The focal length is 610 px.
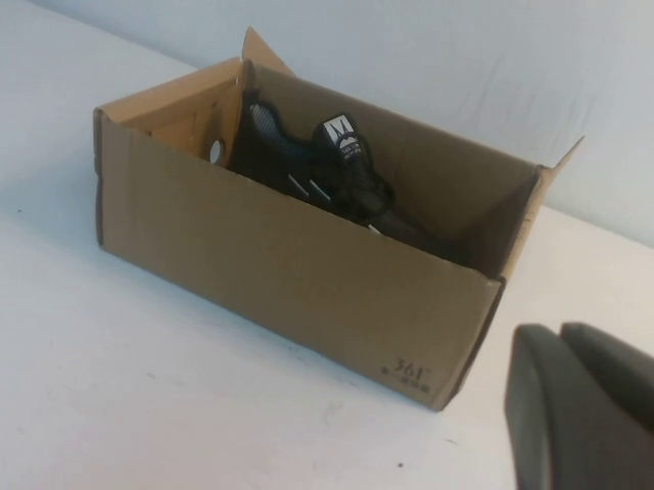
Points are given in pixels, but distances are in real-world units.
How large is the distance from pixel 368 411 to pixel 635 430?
37.1 centimetres

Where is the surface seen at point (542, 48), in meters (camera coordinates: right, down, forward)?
(0.254, -0.231, 0.704)

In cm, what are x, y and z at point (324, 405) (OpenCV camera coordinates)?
(0.4, 10.9, 43.5)

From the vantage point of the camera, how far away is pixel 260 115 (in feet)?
1.914

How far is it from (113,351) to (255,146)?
242mm

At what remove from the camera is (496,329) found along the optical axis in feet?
1.800

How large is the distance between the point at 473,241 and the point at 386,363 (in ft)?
0.661

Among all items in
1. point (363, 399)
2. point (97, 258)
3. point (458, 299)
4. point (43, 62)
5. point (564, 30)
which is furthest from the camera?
point (43, 62)

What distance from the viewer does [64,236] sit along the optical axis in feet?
1.758

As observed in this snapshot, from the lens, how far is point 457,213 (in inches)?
23.14

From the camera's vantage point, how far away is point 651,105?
681mm

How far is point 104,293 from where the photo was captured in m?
0.486

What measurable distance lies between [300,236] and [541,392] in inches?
12.85

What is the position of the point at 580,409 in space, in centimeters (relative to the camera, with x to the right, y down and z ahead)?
(3.5, 2.1, 8.3)

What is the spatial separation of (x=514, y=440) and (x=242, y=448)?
30.3 centimetres

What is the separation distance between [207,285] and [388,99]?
1.460 ft

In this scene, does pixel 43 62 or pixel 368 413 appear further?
pixel 43 62

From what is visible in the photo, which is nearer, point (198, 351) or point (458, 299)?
point (458, 299)

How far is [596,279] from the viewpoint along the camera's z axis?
65.6 centimetres

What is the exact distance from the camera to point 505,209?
56.3 cm

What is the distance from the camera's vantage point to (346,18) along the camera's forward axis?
796 millimetres

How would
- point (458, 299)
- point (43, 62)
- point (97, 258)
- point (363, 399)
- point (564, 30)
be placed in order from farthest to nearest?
point (43, 62), point (564, 30), point (97, 258), point (363, 399), point (458, 299)

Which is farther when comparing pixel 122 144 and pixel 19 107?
pixel 19 107
